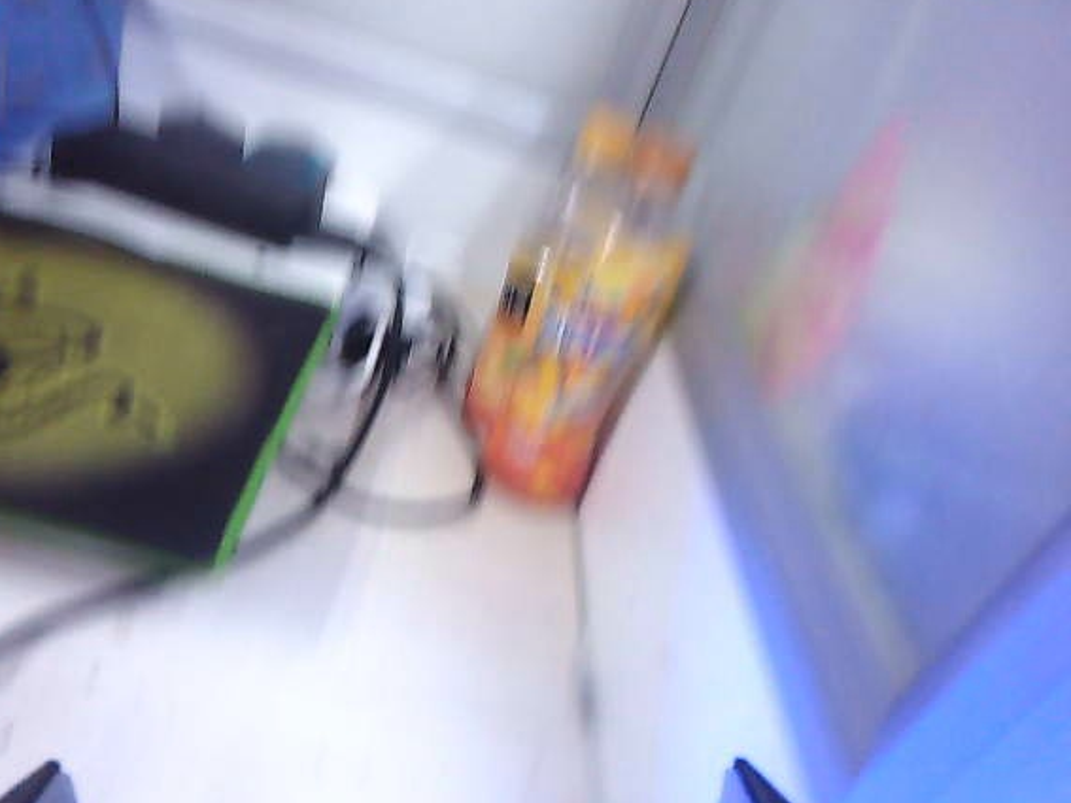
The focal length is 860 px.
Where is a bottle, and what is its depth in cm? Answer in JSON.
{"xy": [573, 222], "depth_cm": 44.9}
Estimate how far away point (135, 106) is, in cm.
70.1
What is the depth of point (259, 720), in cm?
34.7
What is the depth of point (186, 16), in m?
0.667
